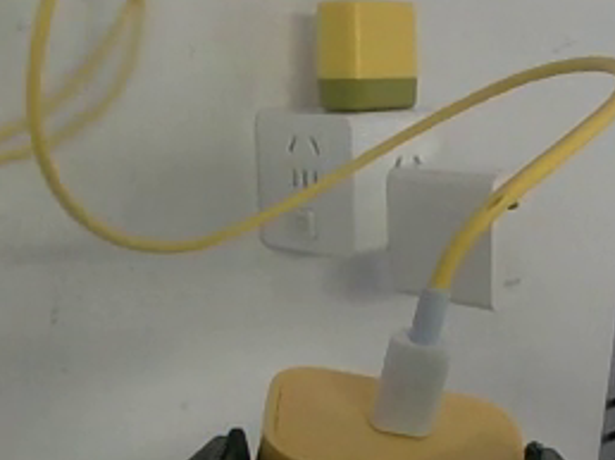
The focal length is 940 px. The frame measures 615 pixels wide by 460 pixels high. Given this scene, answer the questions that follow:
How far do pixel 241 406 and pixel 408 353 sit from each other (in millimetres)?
306

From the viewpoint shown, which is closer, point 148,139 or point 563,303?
point 148,139

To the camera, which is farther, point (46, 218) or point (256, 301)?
point (256, 301)

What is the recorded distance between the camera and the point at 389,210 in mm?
401

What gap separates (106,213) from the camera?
0.38 meters

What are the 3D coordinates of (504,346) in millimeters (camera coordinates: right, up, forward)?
(126, -75, 586)

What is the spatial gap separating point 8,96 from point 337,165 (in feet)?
0.41

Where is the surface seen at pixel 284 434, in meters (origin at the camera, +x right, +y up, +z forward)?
(-0.003, -0.031, 0.141)

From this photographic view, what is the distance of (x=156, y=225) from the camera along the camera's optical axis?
1.297ft

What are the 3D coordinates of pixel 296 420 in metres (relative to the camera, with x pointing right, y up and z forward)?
(-0.002, -0.030, 0.145)

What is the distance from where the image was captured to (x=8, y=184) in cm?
35.1

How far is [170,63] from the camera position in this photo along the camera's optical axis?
0.39 m

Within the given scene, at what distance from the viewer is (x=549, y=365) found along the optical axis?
628 millimetres

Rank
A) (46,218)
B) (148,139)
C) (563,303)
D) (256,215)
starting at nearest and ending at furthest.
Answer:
(46,218) < (148,139) < (256,215) < (563,303)

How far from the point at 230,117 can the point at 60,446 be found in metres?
0.15

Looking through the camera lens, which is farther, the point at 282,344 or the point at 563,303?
the point at 563,303

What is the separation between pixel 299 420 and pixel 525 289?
1.554 ft

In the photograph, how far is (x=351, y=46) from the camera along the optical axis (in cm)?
39.7

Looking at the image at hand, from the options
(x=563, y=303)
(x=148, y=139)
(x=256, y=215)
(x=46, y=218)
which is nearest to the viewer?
(x=46, y=218)

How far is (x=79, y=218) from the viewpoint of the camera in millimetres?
370

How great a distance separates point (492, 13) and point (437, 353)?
1.422 ft

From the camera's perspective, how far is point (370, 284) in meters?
0.49

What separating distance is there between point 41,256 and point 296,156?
11.3 centimetres
